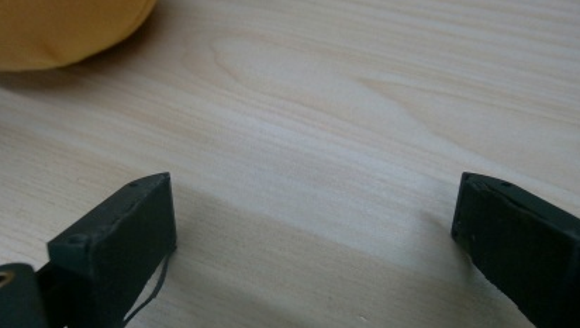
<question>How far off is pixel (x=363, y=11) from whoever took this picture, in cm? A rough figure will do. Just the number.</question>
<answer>15</answer>
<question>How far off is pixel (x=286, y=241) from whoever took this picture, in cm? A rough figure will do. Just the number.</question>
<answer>10</answer>
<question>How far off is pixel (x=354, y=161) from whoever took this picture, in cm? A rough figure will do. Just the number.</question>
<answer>11</answer>
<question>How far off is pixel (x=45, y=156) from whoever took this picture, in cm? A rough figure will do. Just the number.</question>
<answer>11</answer>
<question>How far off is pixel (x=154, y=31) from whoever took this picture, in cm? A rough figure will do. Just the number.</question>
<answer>14</answer>
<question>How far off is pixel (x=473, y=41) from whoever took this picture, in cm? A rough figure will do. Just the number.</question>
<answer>14</answer>
